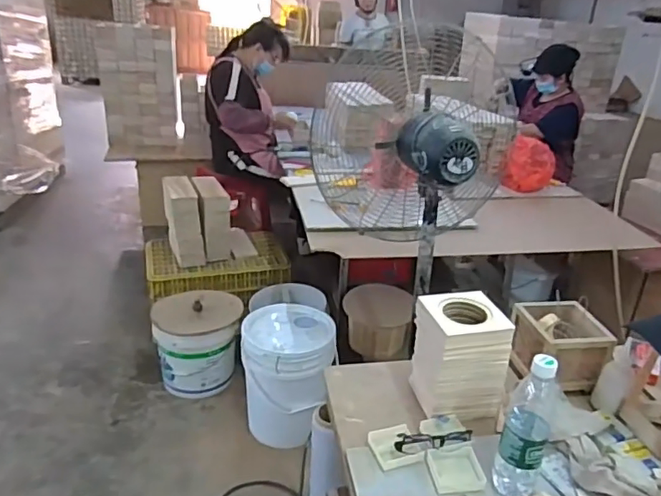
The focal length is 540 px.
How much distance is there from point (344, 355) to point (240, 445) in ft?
1.840

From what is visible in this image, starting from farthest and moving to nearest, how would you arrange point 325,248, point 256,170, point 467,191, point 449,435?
point 256,170 > point 325,248 > point 467,191 > point 449,435

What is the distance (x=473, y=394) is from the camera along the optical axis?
933 millimetres

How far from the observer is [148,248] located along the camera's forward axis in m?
2.434

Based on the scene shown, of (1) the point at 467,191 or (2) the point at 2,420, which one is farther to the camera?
(2) the point at 2,420

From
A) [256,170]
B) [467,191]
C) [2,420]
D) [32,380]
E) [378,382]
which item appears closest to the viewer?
[378,382]

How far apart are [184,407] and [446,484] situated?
1.356m

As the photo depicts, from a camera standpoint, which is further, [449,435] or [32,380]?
[32,380]

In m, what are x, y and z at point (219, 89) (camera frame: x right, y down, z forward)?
(-0.514, -0.738, 2.564)

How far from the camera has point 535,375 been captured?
732mm

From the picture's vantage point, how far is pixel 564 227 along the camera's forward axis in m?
2.116

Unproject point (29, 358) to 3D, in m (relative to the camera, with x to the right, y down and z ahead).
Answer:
(-1.168, 0.427, 2.195)

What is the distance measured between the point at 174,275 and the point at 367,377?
140.9cm

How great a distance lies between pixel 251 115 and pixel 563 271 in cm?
166.4

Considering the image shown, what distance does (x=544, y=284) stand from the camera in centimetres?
257.8

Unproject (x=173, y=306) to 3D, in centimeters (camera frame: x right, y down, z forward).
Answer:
(-55.2, 20.6, 195.9)

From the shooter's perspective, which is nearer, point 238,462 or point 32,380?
point 238,462

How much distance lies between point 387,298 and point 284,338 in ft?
1.559

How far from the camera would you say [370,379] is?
1.036 m

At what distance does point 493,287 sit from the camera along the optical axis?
285.1cm

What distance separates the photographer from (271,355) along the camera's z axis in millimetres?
1664

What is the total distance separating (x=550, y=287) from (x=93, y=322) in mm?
2086

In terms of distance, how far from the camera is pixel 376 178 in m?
2.130
